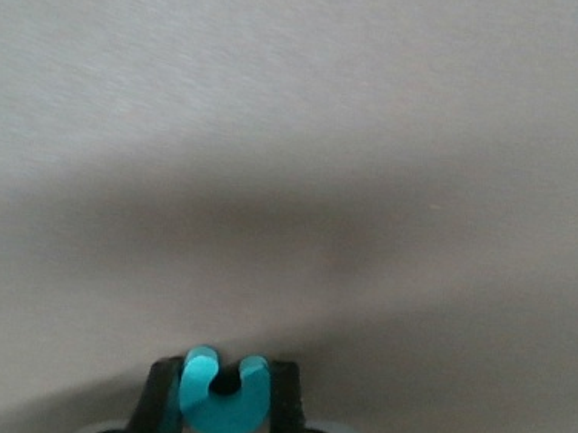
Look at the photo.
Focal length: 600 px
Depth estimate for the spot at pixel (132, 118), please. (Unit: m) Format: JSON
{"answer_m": 0.152}
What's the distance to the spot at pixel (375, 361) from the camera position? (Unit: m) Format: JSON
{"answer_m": 0.168}
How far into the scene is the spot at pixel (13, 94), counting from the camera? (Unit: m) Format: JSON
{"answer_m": 0.147}
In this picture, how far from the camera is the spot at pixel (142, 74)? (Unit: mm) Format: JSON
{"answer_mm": 150}
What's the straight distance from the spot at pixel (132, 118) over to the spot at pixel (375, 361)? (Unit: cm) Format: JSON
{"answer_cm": 9.3}
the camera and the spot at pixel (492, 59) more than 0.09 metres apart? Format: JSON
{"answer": true}
